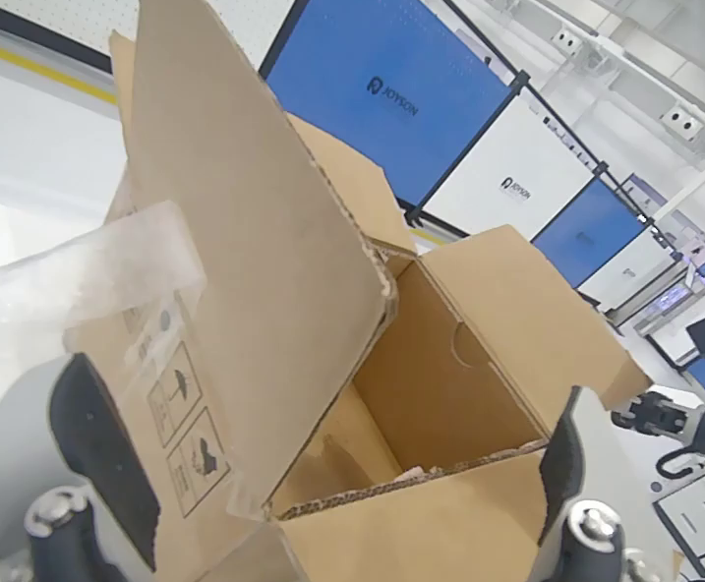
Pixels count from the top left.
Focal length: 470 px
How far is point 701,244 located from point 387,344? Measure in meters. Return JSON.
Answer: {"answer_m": 6.5}
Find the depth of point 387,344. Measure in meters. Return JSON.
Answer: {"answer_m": 0.5}
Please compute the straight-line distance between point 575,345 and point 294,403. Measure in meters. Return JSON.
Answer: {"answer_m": 0.4}
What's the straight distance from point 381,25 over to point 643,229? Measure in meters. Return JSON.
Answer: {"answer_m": 3.6}
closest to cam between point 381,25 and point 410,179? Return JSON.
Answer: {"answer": "point 381,25"}
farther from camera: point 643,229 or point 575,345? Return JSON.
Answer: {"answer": "point 643,229"}
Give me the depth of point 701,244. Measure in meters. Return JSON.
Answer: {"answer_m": 5.6}
